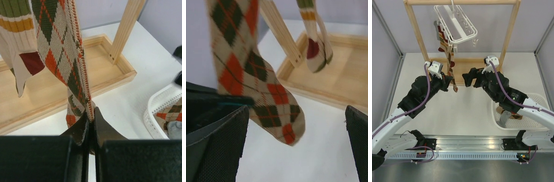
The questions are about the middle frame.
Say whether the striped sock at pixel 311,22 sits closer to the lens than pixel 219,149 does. no
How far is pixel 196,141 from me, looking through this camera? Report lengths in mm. 85 millimeters
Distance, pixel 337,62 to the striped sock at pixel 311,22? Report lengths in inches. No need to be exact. 12 inches
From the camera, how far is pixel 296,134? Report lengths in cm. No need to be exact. 32 centimeters
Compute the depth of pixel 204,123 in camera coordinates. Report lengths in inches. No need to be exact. 8 inches
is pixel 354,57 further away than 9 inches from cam yes
